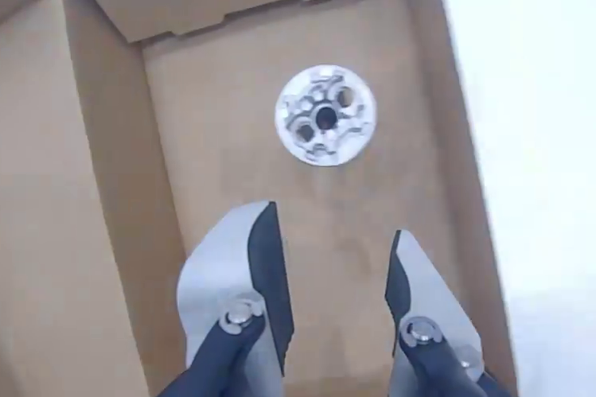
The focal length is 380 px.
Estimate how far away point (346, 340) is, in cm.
28.6
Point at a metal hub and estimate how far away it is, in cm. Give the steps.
Position in the image: (324, 115)
Opposite edges: (274, 115), (375, 115)
Size in the image = 375 − 274 = 101 px
Actual size ≈ 6.7 cm
Depth = focal length × actual size / size in the image = 380 × 6.7 / 101 = 25.2 cm
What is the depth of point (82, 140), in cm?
23.0
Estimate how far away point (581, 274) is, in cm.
26.1
